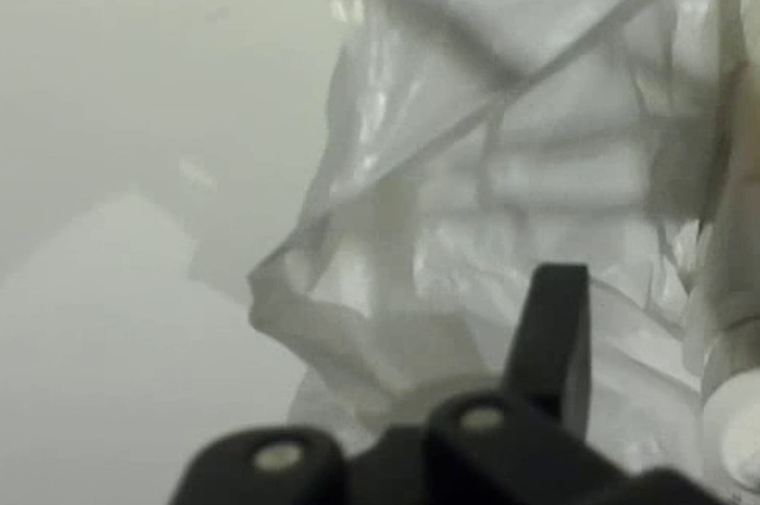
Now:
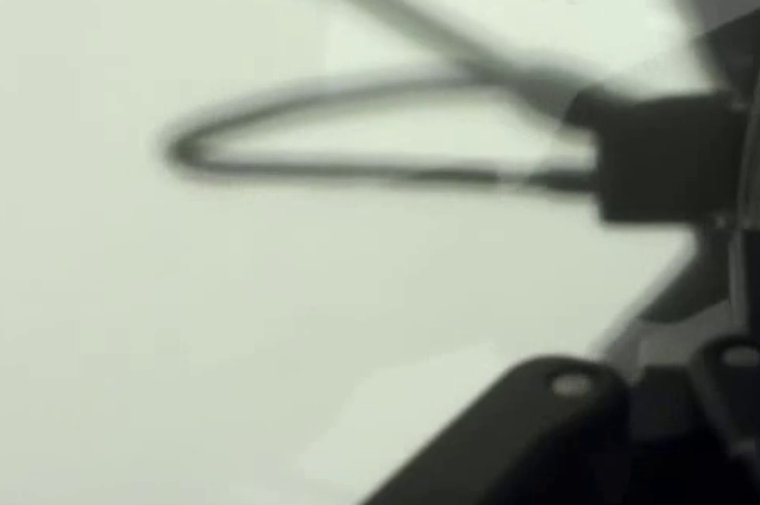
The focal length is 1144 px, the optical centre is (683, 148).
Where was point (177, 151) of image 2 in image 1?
out of view
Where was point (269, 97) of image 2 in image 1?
out of view
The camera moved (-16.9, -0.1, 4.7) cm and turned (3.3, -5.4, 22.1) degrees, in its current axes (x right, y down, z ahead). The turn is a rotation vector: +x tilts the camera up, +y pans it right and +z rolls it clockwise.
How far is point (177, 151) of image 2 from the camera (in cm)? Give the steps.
Same point in image 1: out of view, so can't triangulate
Depth by eye ≈ 25.9 cm
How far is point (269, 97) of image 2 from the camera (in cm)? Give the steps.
Same point in image 1: out of view, so can't triangulate
Depth by eye ≈ 25.3 cm
